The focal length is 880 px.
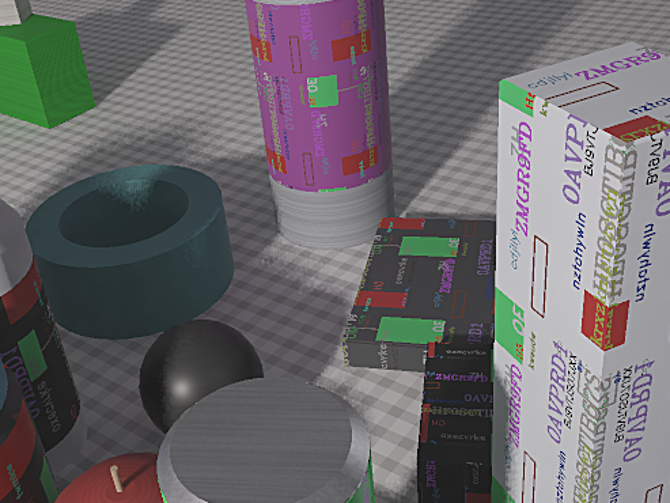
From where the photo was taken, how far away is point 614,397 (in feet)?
0.77

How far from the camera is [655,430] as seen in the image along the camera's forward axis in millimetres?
251

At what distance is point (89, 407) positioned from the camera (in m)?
0.43

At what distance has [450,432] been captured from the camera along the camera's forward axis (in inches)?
14.16

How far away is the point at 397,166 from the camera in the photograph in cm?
61.2

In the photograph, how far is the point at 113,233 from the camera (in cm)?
53.9

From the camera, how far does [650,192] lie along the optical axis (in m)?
0.20

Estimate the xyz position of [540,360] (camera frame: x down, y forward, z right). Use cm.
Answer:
(3.1, 25.4, 5.8)

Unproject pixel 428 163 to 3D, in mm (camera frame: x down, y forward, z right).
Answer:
(-60, 611, 64)

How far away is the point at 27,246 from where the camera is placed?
0.36 meters

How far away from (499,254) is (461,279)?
0.21 metres

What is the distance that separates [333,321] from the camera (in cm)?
47.1

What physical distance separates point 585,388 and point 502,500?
0.09 m

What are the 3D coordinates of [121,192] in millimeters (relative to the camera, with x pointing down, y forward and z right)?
(-36, 528, -131)
